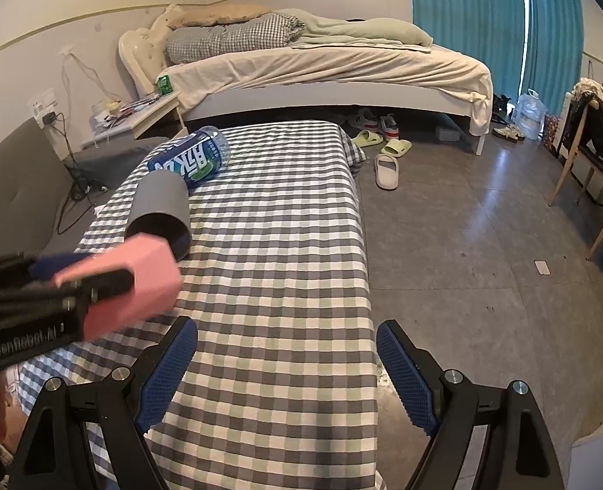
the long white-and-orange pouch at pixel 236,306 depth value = can't see any long white-and-orange pouch
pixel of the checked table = 288,261
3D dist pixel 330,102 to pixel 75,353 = 145.7 centimetres
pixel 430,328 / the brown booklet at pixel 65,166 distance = not visible
